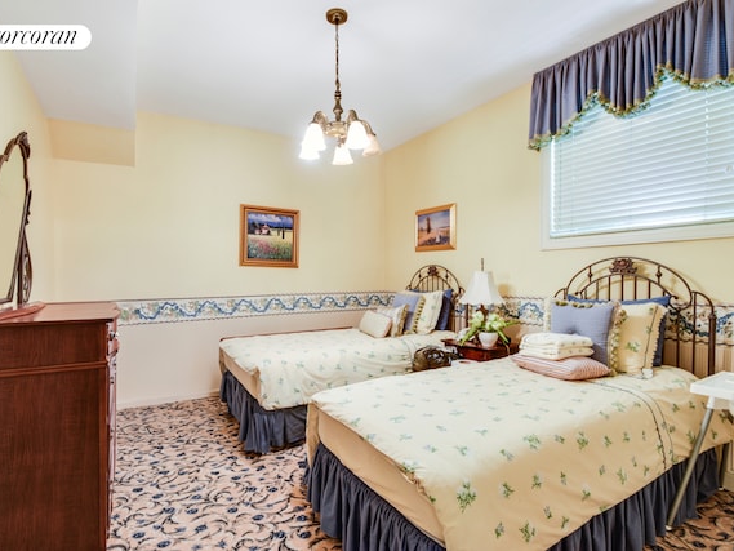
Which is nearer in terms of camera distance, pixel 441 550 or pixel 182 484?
pixel 441 550

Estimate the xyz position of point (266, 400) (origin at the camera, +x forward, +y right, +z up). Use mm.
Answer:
(2674, -700, -871)

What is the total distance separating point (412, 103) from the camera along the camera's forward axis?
3672mm

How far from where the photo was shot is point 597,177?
9.44 ft

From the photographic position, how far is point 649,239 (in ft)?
8.33

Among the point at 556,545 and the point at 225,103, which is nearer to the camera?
the point at 556,545

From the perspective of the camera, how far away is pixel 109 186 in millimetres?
3523

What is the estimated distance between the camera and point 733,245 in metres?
2.21

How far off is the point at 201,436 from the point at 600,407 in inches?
107

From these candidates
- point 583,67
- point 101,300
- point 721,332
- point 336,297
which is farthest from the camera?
point 336,297

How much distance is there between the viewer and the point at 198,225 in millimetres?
3916

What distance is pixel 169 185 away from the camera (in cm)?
379

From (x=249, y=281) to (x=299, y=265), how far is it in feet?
1.98

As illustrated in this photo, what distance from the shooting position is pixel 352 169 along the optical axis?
15.8ft

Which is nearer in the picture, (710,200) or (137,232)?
(710,200)

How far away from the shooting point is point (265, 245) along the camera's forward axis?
4249 millimetres

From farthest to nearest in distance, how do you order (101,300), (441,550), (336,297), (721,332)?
(336,297), (101,300), (721,332), (441,550)

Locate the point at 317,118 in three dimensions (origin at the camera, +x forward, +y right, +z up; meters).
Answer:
(2.45, -0.31, 1.00)

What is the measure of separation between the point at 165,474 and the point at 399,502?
181cm

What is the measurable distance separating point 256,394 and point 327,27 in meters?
2.52

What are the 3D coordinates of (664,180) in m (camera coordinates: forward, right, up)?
(2.50, 1.92, 0.61)

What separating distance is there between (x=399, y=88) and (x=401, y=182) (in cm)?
153

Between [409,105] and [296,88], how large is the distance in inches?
42.9
